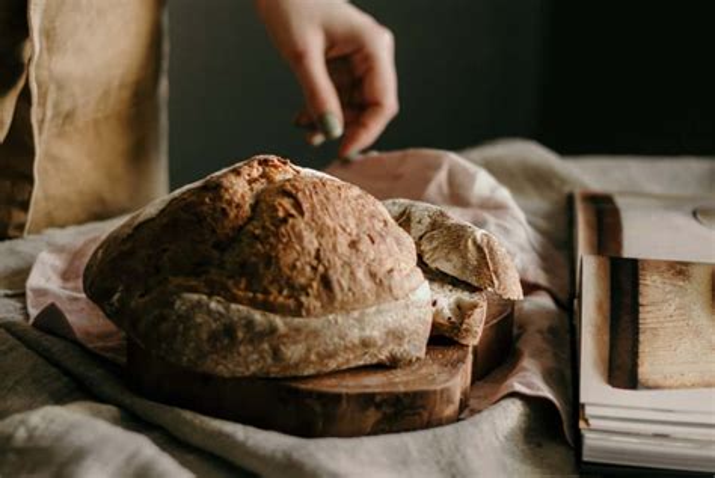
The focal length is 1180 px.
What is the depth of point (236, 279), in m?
0.738
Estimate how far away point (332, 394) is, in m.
0.734
